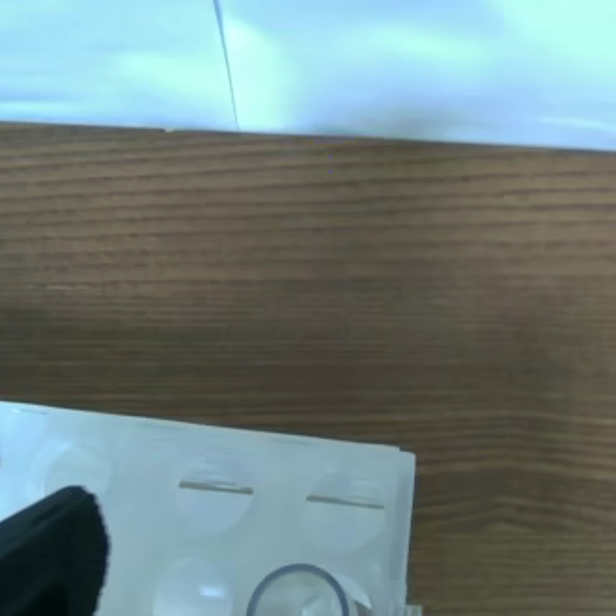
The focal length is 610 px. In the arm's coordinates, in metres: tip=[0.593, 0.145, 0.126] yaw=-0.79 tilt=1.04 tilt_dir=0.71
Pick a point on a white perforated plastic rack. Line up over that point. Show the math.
White perforated plastic rack: at (258, 519)
Spot straight below the gripper: (374, 552)
Offset right in the image ≈ -0.028 m
Offset up in the image ≈ 0.006 m
Image right, in the arm's axes = (cos(yaw), sin(yaw)) = (cos(-0.79), sin(-0.79)) = (0.704, -0.710)
Image up, in the arm's axes = (-sin(yaw), cos(yaw)) = (0.710, 0.704)
Move = offset right × image right + offset up × image up = -0.028 × (0.704, -0.710) + 0.006 × (0.710, 0.704) = (-0.015, 0.024) m
Goal = tip + move = (0.593, 0.145) + (-0.015, 0.024) = (0.578, 0.169) m
Distance to move = √((-0.015)² + 0.024²) = 0.028 m
Already lined up (within 0.02 m)? 0.028 ≥ 0.02, so no
